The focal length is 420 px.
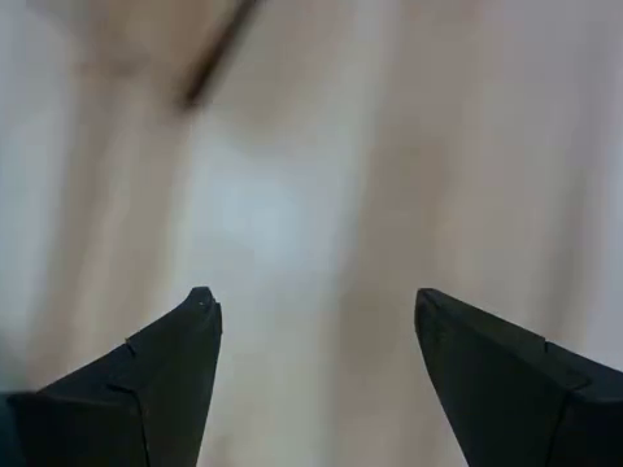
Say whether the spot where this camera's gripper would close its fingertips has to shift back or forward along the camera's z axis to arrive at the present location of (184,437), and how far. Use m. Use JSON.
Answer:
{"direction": "back", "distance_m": 0.033}

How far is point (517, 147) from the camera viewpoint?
19.8 cm

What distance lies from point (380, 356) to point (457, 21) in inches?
6.33

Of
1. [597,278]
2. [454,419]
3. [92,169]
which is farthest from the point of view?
[92,169]

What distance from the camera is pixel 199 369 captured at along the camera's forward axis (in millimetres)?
84

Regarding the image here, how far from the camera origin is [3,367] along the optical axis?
213mm

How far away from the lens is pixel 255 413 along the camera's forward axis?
0.658 ft

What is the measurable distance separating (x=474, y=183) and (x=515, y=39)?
0.07 metres

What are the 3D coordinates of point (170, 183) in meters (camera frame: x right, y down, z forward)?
(-0.072, -0.026, 0.211)

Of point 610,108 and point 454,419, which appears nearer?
point 454,419

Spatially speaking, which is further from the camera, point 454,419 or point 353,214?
point 353,214

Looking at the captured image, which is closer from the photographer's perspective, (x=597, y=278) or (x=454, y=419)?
(x=454, y=419)

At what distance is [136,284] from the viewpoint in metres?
0.21

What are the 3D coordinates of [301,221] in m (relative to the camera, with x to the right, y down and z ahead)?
(-0.005, -0.006, 0.205)

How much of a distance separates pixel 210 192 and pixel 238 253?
3.4 cm

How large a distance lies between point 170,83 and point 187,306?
0.16 meters

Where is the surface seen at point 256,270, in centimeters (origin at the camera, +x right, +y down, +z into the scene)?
(-2.7, 1.8, 20.5)

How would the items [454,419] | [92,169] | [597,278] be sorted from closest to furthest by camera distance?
1. [454,419]
2. [597,278]
3. [92,169]

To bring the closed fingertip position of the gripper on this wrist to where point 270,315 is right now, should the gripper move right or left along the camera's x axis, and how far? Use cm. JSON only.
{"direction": "left", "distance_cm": 2.2}

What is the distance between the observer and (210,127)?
21.1 cm

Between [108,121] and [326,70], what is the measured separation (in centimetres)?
11.8

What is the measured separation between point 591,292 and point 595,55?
105mm

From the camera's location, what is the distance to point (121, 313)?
8.21 inches

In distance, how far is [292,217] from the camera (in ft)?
0.67

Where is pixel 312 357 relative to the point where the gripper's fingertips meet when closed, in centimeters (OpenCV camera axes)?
(-0.2, 3.9, 9.1)

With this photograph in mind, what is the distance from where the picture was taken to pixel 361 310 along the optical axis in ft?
0.66

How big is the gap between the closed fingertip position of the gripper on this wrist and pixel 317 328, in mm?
95
